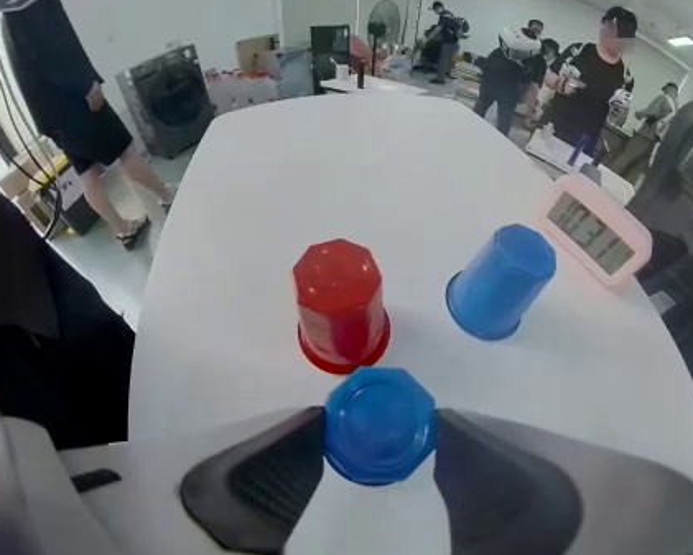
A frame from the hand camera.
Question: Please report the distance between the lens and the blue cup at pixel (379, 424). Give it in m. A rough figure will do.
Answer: About 0.08 meters.

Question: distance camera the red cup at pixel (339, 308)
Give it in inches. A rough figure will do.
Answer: About 5 inches.

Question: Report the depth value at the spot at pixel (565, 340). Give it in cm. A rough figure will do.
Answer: About 17 centimeters.

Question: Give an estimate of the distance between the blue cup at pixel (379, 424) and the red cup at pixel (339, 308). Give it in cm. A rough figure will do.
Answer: About 6 centimeters.

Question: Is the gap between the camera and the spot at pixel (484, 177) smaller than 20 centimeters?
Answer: No.

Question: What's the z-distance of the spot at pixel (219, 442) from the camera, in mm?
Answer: About 147 millimeters.

